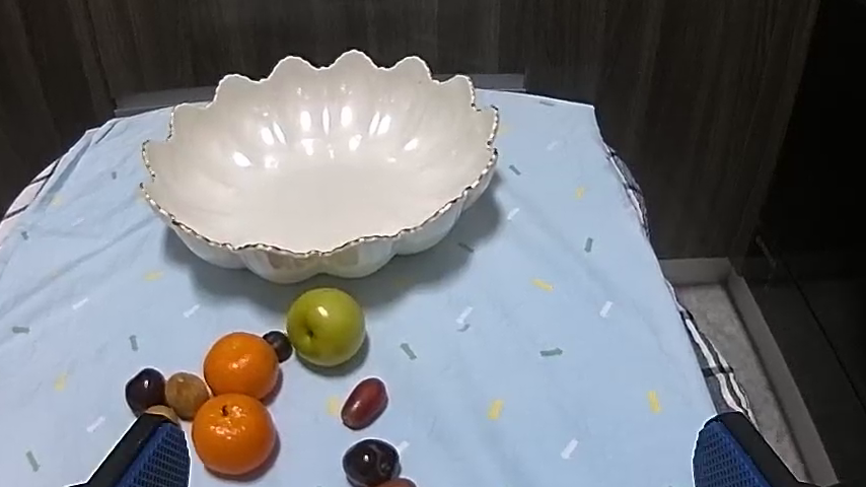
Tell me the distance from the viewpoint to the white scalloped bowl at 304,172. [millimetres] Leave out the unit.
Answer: 548
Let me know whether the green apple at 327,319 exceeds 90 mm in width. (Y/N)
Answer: N
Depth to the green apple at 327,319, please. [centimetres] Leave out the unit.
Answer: 36.6
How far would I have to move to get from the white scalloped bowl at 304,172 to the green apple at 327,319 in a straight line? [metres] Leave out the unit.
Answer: 0.217
